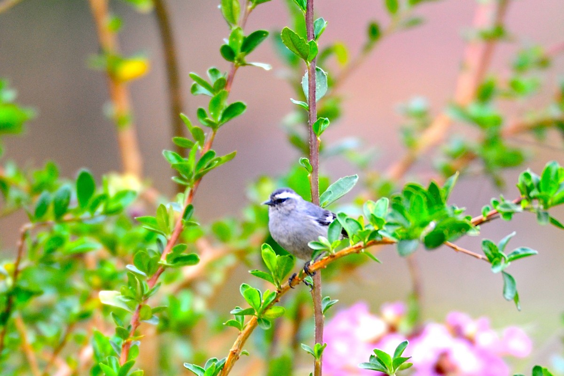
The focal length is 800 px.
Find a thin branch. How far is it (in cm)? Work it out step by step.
Pixel: (175, 231)
Endpoints: (124, 361), (248, 8)
Size in pixels = sqrt((248 - 124)^2 + (361 - 8)^2) = 374 px
Physical size ≈ 22.3 cm
Distance from the camera = focal length * physical size / size in pixels = 800 * 22.3 / 374 = 47.7 cm
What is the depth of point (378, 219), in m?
0.439
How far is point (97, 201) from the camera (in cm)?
57.1
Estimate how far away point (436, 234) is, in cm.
42.6
